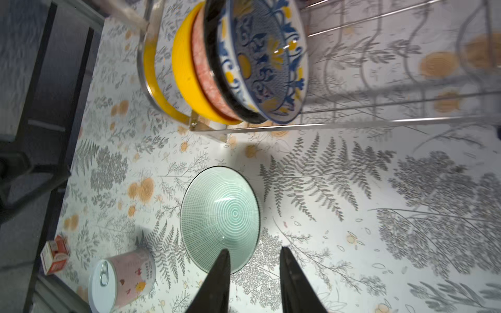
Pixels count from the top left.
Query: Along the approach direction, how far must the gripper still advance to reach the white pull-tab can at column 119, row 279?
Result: 0.093 m
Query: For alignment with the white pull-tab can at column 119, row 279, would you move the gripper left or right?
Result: left
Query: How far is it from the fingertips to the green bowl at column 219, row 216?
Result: 0.175 m
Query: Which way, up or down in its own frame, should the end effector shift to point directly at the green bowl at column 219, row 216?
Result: down
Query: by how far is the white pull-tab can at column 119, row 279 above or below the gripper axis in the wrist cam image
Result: down: 0.179 m
